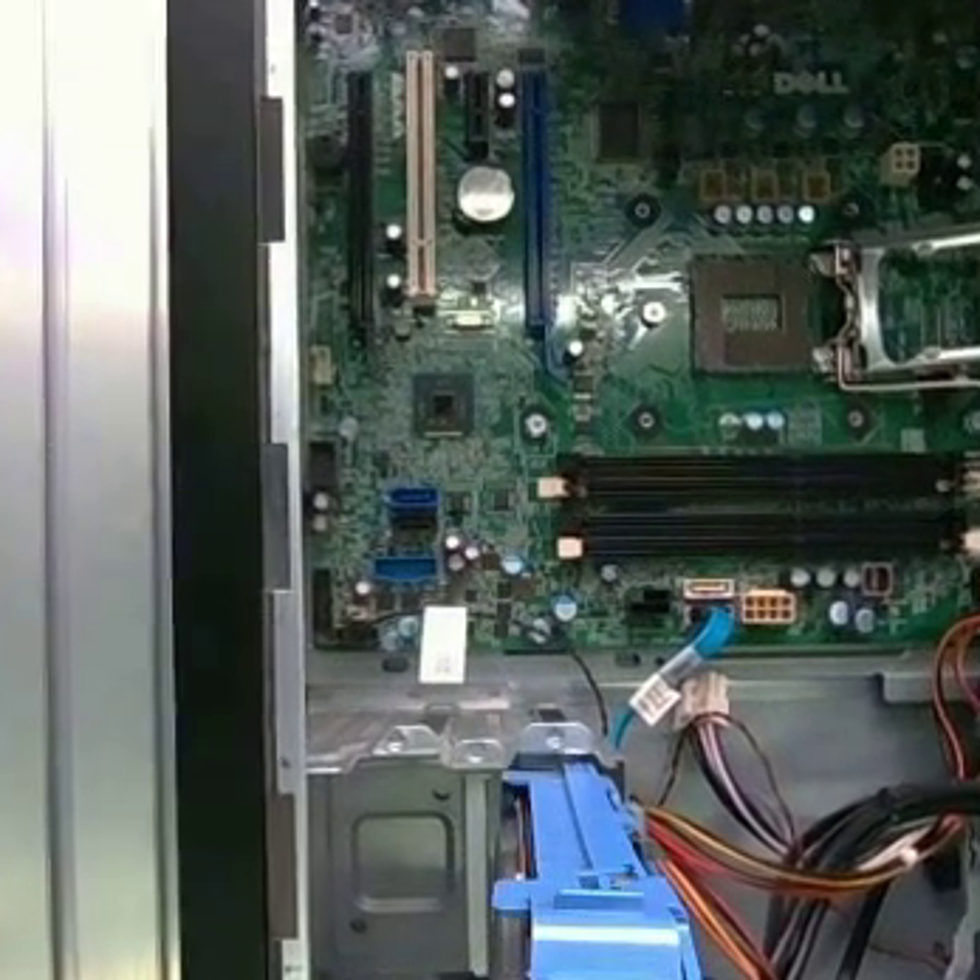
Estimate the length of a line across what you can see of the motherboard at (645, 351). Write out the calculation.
True size ≈ 22.5 cm
Edges: (645, 21), (645, 648)
Size in the image = 648 − 21 = 627 px
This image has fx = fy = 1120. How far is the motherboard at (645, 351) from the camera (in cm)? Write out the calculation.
Depth = focal length × true size / size in the image = 1120 × 22.5 / 627 = 40.2 cm
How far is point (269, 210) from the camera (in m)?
0.243
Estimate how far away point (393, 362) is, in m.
0.395
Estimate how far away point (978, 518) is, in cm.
38.0
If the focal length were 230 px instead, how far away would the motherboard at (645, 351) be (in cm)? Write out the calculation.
Depth = focal length × true size / size in the image = 230 × 22.5 / 627 = 8.3 cm
